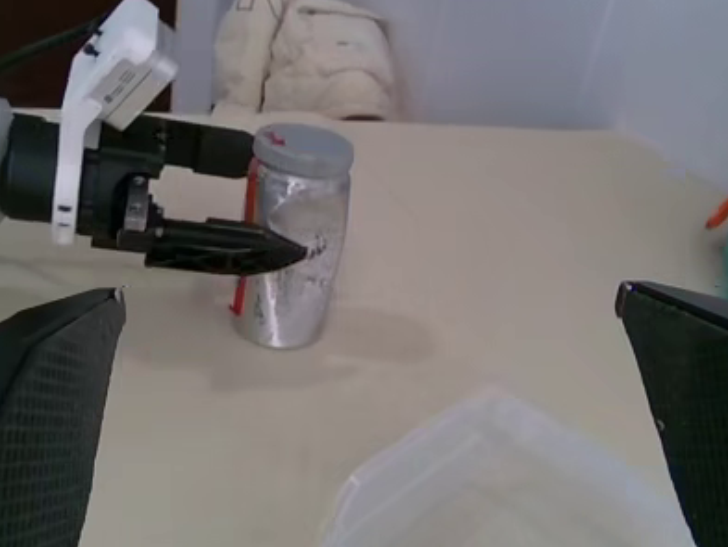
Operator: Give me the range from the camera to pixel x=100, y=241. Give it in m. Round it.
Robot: approx. 0.32 metres
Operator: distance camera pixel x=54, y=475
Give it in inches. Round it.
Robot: approx. 3 inches
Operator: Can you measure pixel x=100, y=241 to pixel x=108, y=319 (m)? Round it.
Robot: approx. 0.25 metres
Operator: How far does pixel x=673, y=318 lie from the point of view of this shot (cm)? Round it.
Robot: approx. 9 centimetres
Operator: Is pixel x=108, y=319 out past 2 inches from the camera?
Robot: yes
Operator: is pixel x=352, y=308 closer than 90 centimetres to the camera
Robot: yes
